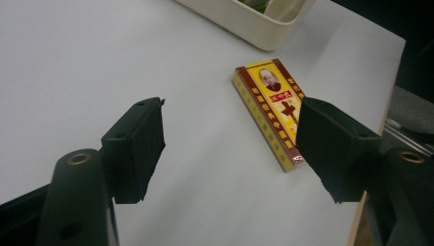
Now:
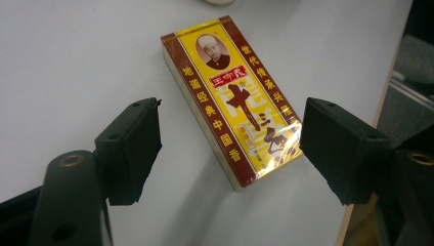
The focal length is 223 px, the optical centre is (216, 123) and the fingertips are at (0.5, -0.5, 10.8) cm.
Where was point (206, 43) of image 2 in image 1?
[265, 74]
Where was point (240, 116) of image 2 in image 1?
[290, 121]
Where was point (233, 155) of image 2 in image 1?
[287, 144]
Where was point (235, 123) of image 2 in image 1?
[287, 125]
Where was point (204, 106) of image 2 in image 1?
[267, 112]
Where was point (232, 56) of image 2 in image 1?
[282, 84]
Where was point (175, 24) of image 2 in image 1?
[238, 61]
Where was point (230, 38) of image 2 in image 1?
[280, 72]
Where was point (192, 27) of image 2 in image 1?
[256, 63]
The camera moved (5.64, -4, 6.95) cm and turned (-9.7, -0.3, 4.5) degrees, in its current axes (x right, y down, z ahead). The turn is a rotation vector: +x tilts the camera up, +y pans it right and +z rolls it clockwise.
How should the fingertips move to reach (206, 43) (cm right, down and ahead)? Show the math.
Same point in image 1: (265, 74)
Lens distortion: small
Without the rotation = (265, 74) rotated by (9.7, 0.3, -4.5) degrees = (263, 28)
Parallax in x = 263 - 206 = 57 px
Pixels from centre = 263 - 216 = 47 px
Depth = (focal length * move right - pixels from centre * move ahead) / parallax = (223 * 5.64 - 47 * 6.95) / 57 = (1257.72 - 326.65) / 57 = 931.07 / 57 = 16.3 cm
Right of the camera = (x - centre x) * depth / focal length = (206 - 216) * 16.3 / 223 = -0.7 cm
Down from the camera = (y - centre y) * depth / focal length = (43 - 123) * 16.3 / 223 = -5.8 cm
Offset = (right, down, depth) - fingertips = (-0.7, -5.8, 16.3) - (0.5, -0.5, 10.8) = (-1.2, -5.3, 5.5) cm
Would closing now pinch that exact spot? no
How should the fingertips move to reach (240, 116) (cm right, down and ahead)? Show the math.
Same point in image 1: (290, 121)
Lens distortion: small
Without the rotation = (290, 121) rotated by (9.7, 0.3, -4.5) degrees = (291, 77)
Parallax in x = 291 - 240 = 51 px
Pixels from centre = 291 - 216 = 75 px
Depth = (focal length * move right - pixels from centre * move ahead) / parallax = (223 * 5.64 - 75 * 6.95) / 51 = (1257.72 - 521.25) / 51 = 736.47 / 51 = 14.4 cm
Right of the camera = (x - centre x) * depth / focal length = (240 - 216) * 14.4 / 223 = 1.5 cm
Down from the camera = (y - centre y) * depth / focal length = (116 - 123) * 14.4 / 223 = -0.5 cm
Offset = (right, down, depth) - fingertips = (1.5, -0.5, 14.4) - (0.5, -0.5, 10.8) = (1.0, 0.0, 3.6) cm
Would closing now pinch that exact spot? no
